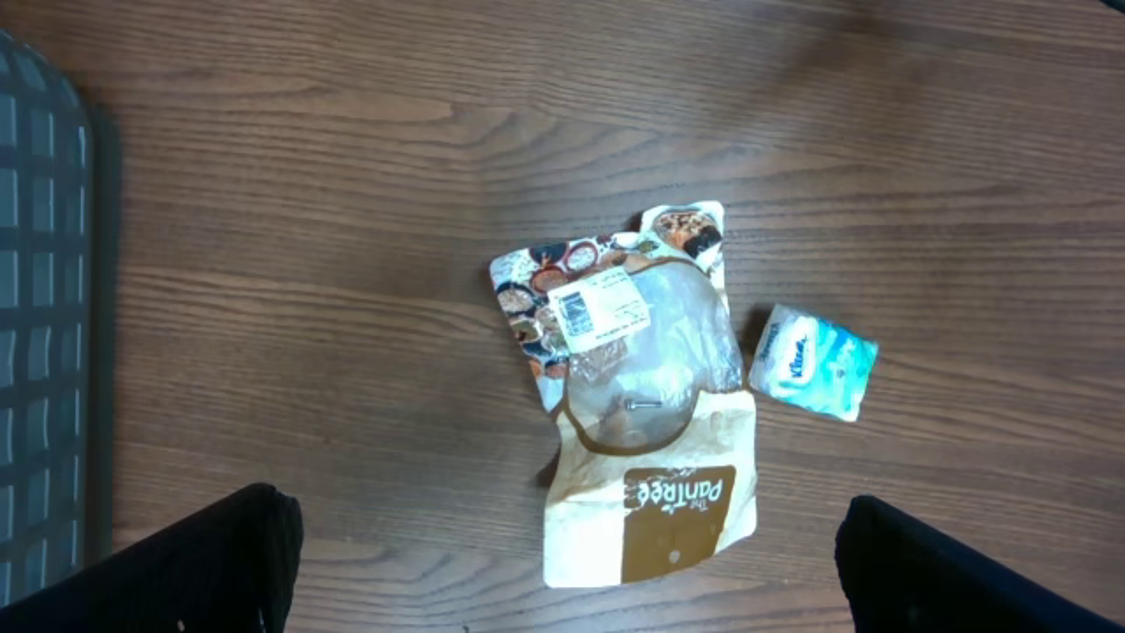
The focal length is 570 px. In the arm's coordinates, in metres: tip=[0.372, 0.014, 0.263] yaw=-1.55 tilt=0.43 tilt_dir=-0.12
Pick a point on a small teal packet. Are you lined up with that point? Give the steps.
Small teal packet: pixel (814, 361)
Going straight down, the gripper lands at: (537, 362)
Error right in the image ≈ 0.162 m
Error up in the image ≈ 0.003 m
Image right, in the arm's axes = (cos(yaw), sin(yaw)) = (cos(-1.55), sin(-1.55)) = (0.021, -1.000)
Image up, in the arm's axes = (-sin(yaw), cos(yaw)) = (1.000, 0.021)
Move = error right * image right + error up * image up = 0.162 * (0.021, -1.000) + 0.003 * (1.000, 0.021) = (0.006, -0.162) m
Target = tip + move = (0.372, 0.014) + (0.006, -0.162) = (0.378, -0.148) m
Length of the move = sqrt(0.006^2 + (-0.162)^2) = 0.162 m
Lined up (within 0.02 m)? 0.162 >= 0.02, so no
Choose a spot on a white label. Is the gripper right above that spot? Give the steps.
White label: pixel (600, 306)
Going straight down, the gripper lands at: (537, 362)
Error right in the image ≈ 0.035 m
Error up in the image ≈ 0.033 m
Image right, in the arm's axes = (cos(yaw), sin(yaw)) = (cos(-1.55), sin(-1.55)) = (0.021, -1.000)
Image up, in the arm's axes = (-sin(yaw), cos(yaw)) = (1.000, 0.021)
Move = error right * image right + error up * image up = 0.035 * (0.021, -1.000) + 0.033 * (1.000, 0.021) = (0.034, -0.034) m
Target = tip + move = (0.372, 0.014) + (0.034, -0.034) = (0.406, -0.020) m
Length of the move = sqrt(0.034^2 + (-0.034)^2) = 0.048 m
Lined up (within 0.02 m)? 0.048 >= 0.02, so no
